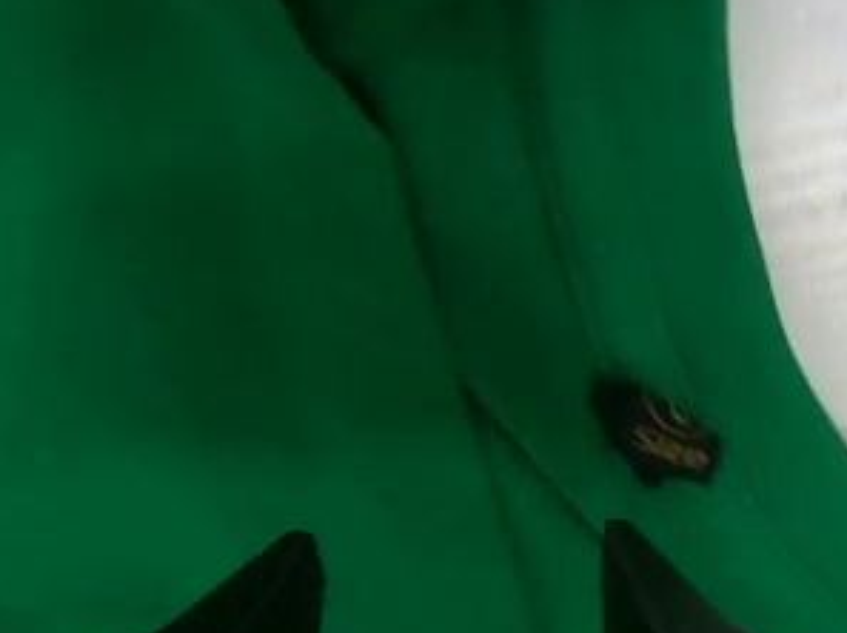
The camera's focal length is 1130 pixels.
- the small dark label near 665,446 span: 2.1 centimeters
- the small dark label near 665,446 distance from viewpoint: 16.2 centimeters
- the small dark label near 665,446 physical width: 1.0 centimeters
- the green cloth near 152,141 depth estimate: 14.4 centimeters
